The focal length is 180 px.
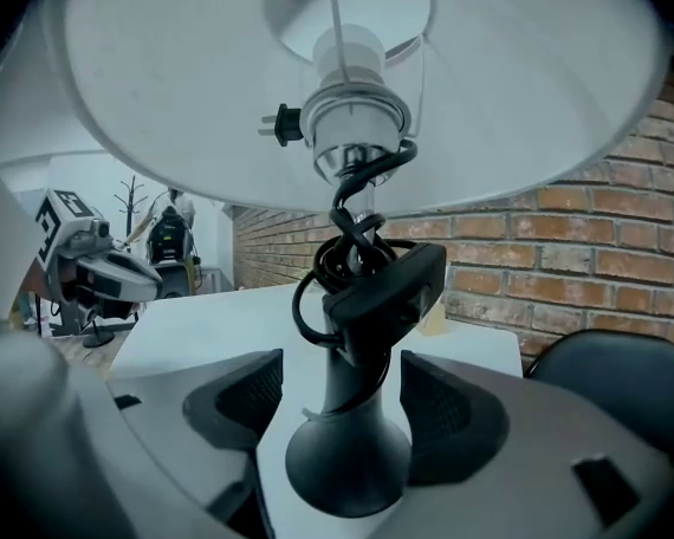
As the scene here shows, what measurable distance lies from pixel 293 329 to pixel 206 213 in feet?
7.320

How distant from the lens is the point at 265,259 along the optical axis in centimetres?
117.0

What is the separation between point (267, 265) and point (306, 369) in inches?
39.98

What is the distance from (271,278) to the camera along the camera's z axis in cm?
111.2

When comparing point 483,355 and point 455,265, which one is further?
point 455,265

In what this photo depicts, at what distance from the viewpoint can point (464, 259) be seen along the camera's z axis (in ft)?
1.123

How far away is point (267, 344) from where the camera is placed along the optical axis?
0.976ft

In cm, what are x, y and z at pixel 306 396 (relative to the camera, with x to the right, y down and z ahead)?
(-3.6, 14.8, 18.4)

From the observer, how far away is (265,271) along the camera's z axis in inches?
46.41

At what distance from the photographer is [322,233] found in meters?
0.701

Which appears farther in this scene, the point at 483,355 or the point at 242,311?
the point at 242,311

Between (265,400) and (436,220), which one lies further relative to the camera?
(436,220)

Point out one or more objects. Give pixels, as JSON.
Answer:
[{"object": "black stem", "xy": [349, 362]}, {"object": "coiled cord", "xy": [349, 248]}]

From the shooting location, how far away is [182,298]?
0.502 m

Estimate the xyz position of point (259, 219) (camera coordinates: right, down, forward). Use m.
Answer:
(-0.578, -0.370, 1.244)

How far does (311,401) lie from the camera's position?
17.6 centimetres

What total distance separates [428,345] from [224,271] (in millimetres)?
2322

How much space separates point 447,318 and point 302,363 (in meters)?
0.337
